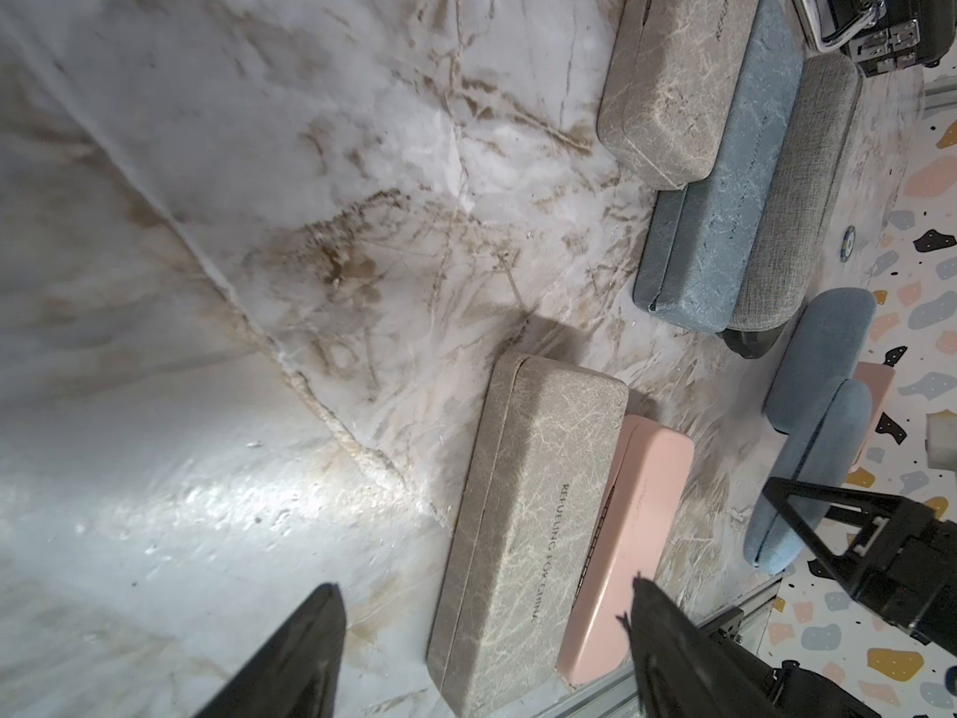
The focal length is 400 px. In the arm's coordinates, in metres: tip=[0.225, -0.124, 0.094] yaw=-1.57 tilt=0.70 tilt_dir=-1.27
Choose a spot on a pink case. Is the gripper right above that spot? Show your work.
Pink case: at (655, 452)
Where the gripper would land: (354, 464)
Error right in the picture ≈ 0.169 m
Error up in the picture ≈ -0.035 m, ignoring height (the point only appears above the landing spot because of the viewpoint)
Picture right, in the arm's axes = (cos(yaw), sin(yaw)) = (cos(-1.57), sin(-1.57)) = (0.001, -1.000)
Picture up, in the arm's axes = (-sin(yaw), cos(yaw)) = (1.000, 0.001)
Move = error right × picture right + error up × picture up = 0.169 × (0.001, -1.000) + (-0.035) × (1.000, 0.001) = (-0.035, -0.169) m
Goal = tip + move = (0.225, -0.124) + (-0.035, -0.169) = (0.190, -0.293) m
Distance to move = √((-0.035)² + (-0.169)²) = 0.173 m
Lined up (within 0.02 m)? 0.173 ≥ 0.02, so no
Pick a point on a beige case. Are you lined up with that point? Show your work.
Beige case: at (555, 407)
Where the gripper would land: (354, 464)
Error right in the picture ≈ 0.075 m
Error up in the picture ≈ 0.014 m
Picture right, in the arm's axes = (cos(yaw), sin(yaw)) = (cos(-1.57), sin(-1.57)) = (0.001, -1.000)
Picture up, in the arm's axes = (-sin(yaw), cos(yaw)) = (1.000, 0.001)
Move = error right × picture right + error up × picture up = 0.075 × (0.001, -1.000) + 0.014 × (1.000, 0.001) = (0.014, -0.075) m
Goal = tip + move = (0.225, -0.124) + (0.014, -0.075) = (0.239, -0.199) m
Distance to move = √(0.014² + (-0.075)²) = 0.076 m
Lined up (within 0.02 m)? 0.076 ≥ 0.02, so no
